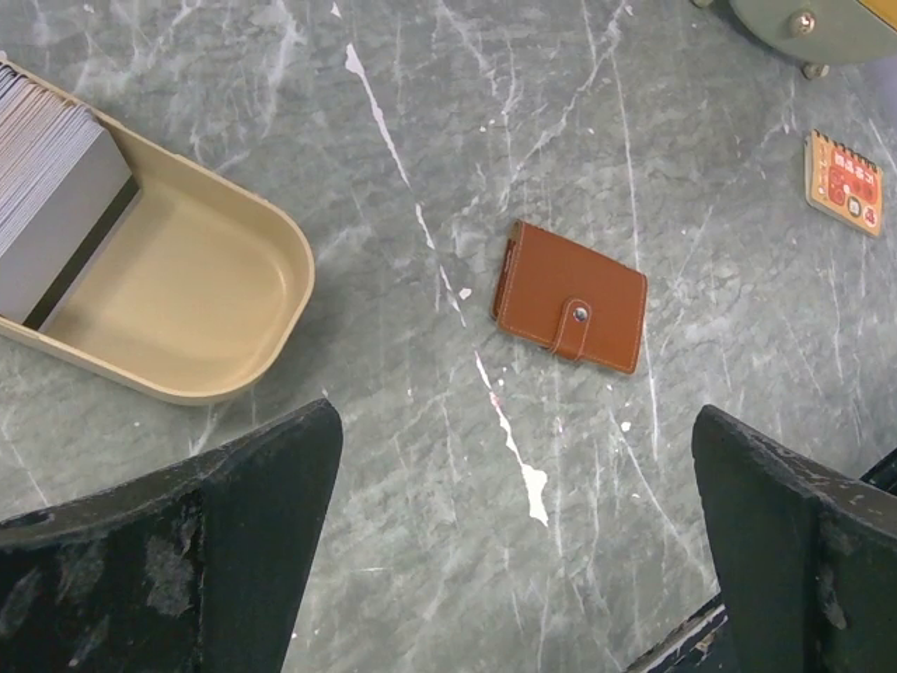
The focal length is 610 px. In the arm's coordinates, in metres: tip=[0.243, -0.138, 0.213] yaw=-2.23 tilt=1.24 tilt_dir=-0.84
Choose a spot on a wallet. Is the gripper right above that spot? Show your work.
Wallet: pixel (571, 297)
Where the gripper would land: (345, 474)
Gap right in the image ≈ 0.127 m
Gap up in the image ≈ 0.119 m
Image right, in the arm's axes = (cos(yaw), sin(yaw)) = (cos(-2.23), sin(-2.23)) = (-0.612, -0.790)
Image up, in the arm's axes = (-sin(yaw), cos(yaw)) = (0.790, -0.612)
Move = gap right * image right + gap up * image up = 0.127 * (-0.612, -0.790) + 0.119 * (0.790, -0.612) = (0.016, -0.173) m
Goal = tip + move = (0.243, -0.138) + (0.016, -0.173) = (0.259, -0.311) m
Distance to move = sqrt(0.016^2 + (-0.173)^2) = 0.174 m
Lined up (within 0.02 m)? 0.174 >= 0.02, so no
